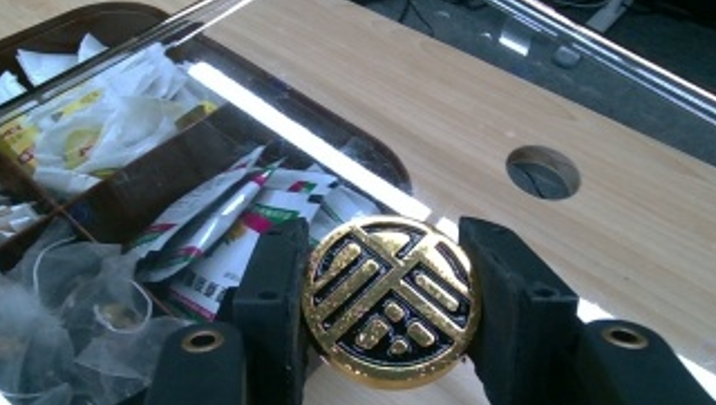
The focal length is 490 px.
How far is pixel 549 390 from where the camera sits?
0.245 feet

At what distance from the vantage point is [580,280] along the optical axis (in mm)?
279

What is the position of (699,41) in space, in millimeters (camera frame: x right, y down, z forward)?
(1126, -531, 1656)

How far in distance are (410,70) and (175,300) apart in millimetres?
264

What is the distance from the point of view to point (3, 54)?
0.277m

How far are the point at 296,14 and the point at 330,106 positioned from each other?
12.5cm

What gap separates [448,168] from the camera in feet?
1.071

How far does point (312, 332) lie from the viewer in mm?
85

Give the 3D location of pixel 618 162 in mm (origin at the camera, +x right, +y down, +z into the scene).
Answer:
(180, -28, 343)

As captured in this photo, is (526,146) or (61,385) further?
(526,146)

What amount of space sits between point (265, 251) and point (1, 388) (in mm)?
143

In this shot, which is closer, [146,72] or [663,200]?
[146,72]

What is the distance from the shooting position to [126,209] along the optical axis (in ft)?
0.812

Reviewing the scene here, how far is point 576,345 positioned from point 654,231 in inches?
11.04

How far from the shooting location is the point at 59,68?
0.955 ft

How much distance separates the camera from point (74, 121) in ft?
0.817

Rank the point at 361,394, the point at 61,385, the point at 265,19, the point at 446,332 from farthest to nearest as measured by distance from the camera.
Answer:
1. the point at 265,19
2. the point at 361,394
3. the point at 61,385
4. the point at 446,332

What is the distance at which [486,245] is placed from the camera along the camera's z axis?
0.089 meters

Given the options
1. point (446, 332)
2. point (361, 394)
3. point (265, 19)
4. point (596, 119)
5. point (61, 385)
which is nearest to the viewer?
point (446, 332)

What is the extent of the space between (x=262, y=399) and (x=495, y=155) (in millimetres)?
294

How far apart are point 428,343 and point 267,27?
1.258 ft

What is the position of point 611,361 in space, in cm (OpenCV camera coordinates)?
(3.3, 2.0, 6.2)

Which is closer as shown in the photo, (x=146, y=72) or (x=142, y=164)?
(x=142, y=164)
